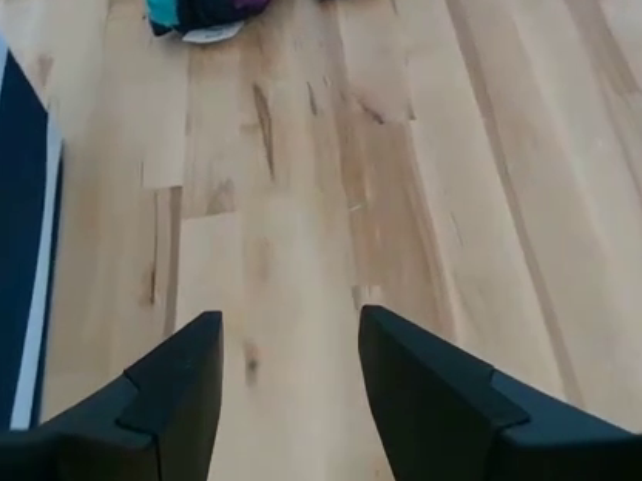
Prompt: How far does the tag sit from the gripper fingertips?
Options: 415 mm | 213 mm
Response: 415 mm

